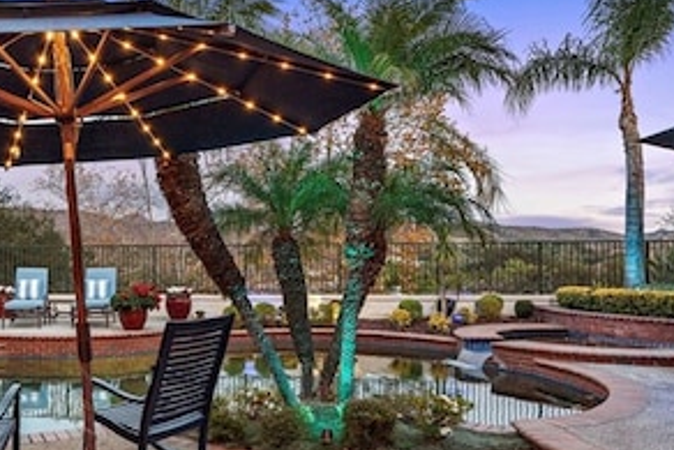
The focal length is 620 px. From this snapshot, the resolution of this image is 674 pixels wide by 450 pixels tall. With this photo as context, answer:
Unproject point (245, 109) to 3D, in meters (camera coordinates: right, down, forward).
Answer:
(-0.57, -0.68, 3.69)

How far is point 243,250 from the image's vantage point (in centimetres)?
673

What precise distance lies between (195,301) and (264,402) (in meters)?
8.76

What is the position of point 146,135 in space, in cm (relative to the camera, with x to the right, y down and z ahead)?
(-122, -57, 380)

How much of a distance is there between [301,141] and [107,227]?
14.2 m

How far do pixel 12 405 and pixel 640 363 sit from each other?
287 inches

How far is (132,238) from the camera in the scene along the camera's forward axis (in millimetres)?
19442

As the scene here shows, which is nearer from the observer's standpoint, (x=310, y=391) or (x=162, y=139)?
(x=162, y=139)

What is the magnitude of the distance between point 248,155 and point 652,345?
8.54m

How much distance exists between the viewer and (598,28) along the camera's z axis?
12880 millimetres

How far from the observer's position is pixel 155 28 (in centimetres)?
181

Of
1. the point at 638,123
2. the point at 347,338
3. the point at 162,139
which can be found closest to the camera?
the point at 162,139

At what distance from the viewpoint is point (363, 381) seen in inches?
286

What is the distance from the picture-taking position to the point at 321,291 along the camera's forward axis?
44.7 ft

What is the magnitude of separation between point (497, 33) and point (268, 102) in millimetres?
2936

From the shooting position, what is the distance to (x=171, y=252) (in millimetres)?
13772

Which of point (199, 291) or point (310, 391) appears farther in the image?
point (199, 291)

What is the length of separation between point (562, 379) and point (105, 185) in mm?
15738

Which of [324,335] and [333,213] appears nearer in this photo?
[333,213]

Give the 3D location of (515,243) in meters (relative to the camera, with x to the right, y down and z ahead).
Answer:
(3.49, 0.45, 14.06)

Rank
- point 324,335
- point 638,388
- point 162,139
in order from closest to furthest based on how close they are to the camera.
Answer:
point 162,139
point 638,388
point 324,335

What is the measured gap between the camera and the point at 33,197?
19563 millimetres

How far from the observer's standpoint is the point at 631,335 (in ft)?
33.7
